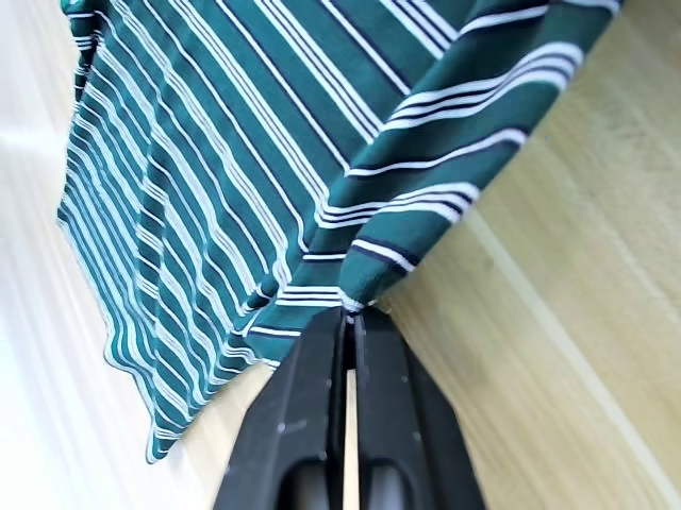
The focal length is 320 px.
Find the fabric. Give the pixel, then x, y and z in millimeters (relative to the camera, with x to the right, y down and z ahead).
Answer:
(367, 265), at (6, -3, 86)

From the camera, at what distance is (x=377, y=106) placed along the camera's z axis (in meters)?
0.112

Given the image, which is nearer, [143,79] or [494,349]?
[494,349]

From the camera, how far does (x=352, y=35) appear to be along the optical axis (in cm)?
11.2

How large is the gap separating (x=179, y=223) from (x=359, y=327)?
0.167 meters

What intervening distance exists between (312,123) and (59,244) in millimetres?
400

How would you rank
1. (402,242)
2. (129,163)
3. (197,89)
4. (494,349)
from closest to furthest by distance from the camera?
(402,242) → (494,349) → (197,89) → (129,163)

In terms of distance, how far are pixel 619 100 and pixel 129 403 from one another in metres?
0.397

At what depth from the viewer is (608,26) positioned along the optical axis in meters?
0.090

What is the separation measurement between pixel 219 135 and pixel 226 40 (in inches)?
1.59

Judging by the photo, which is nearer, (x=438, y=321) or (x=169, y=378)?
(x=438, y=321)

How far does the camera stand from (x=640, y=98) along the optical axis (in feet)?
0.299

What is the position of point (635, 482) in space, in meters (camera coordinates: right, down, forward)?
(0.094, 0.067, 0.102)

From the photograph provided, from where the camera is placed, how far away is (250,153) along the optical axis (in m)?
0.151

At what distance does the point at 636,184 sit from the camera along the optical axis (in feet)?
0.311

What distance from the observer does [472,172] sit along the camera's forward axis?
0.087m

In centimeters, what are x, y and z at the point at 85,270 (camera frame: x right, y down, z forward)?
(-26.0, -0.6, 32.2)

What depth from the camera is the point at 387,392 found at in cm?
6.2
